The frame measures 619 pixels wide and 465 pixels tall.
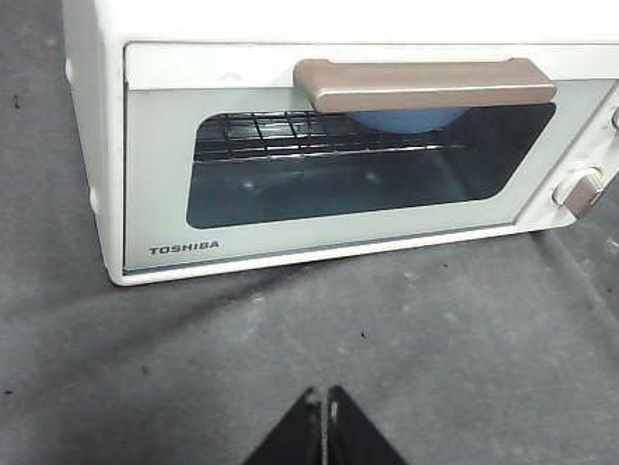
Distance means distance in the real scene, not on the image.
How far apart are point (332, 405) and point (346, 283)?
350 mm

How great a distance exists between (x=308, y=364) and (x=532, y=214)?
211mm

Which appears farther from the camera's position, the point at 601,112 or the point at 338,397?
the point at 601,112

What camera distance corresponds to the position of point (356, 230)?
1.447ft

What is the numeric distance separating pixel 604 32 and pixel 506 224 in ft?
0.583

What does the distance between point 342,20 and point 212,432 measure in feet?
0.770

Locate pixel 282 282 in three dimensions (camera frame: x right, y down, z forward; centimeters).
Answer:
(-1.9, 3.5, 44.5)

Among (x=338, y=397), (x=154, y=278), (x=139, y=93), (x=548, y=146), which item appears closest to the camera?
(x=338, y=397)

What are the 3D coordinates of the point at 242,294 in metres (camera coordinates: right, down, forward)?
(-0.045, 0.042, 0.432)

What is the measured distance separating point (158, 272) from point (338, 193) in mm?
132

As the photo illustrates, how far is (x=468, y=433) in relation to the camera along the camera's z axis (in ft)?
1.321

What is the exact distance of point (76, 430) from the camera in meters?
0.348

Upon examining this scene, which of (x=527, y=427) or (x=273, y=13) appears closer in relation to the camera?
(x=273, y=13)

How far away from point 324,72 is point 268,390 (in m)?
0.202

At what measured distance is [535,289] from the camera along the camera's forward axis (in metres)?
0.497

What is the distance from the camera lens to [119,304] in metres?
0.404

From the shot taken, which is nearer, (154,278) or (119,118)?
(119,118)

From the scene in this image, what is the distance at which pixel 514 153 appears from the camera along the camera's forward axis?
43.1 centimetres

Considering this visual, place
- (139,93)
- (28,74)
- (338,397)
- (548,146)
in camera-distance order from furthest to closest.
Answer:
(28,74)
(548,146)
(139,93)
(338,397)

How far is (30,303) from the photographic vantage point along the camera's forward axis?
391mm

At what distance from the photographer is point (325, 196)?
43.2 centimetres

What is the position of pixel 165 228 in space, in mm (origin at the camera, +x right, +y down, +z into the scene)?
(-81, -2, 364)

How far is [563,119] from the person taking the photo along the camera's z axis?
402 millimetres
